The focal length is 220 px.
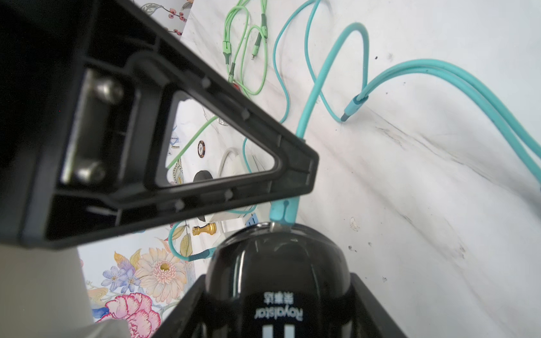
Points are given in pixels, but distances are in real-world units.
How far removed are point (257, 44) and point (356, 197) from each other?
26.5 centimetres

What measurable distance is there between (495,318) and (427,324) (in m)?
0.046

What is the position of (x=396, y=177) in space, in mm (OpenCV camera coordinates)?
(112, 7, 187)

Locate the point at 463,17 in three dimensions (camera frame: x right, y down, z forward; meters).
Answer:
(0.139, -0.102, 0.147)

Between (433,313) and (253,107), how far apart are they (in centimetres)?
20.8

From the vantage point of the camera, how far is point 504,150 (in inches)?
5.26

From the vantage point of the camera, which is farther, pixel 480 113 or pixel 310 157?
pixel 480 113

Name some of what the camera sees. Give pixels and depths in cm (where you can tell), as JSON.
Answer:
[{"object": "light green cable", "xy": [244, 40]}, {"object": "teal charging plug", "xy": [283, 209], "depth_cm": 8.5}, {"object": "black electric shaver", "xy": [275, 263], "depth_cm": 7.1}]

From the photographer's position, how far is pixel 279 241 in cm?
7.5

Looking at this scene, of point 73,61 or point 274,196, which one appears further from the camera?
point 274,196

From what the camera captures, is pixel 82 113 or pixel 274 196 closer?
pixel 82 113

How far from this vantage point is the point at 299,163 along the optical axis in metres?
0.082

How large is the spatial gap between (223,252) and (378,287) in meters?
0.190

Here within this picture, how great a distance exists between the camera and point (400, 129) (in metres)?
0.183

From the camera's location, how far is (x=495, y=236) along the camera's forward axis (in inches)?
5.45

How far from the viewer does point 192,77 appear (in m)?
0.068

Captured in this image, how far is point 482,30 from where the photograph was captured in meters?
0.139

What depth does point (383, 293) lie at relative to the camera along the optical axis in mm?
199
